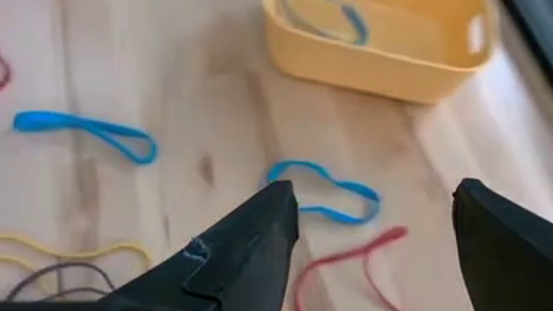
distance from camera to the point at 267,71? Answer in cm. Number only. 33.2
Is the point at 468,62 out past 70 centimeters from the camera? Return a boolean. false
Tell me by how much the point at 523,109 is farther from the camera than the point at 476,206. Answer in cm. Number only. 25.7
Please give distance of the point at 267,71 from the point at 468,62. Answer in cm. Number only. 14.1
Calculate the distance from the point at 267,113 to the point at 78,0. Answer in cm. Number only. 15.5
